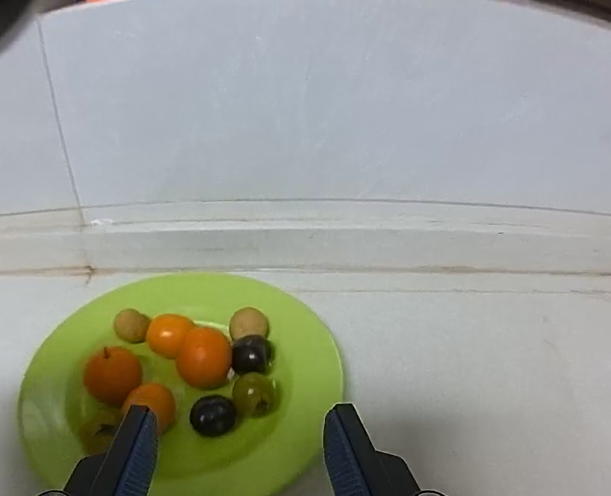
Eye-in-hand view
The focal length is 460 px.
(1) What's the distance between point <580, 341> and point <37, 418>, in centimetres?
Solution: 42.1 centimetres.
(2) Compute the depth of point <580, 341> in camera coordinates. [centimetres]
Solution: 33.9 centimetres.
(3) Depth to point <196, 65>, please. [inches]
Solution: 12.9 inches.
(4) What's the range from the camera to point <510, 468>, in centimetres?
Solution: 24.4 centimetres.
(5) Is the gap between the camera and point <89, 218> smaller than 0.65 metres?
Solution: Yes.
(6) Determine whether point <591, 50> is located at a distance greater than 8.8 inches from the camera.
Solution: Yes.
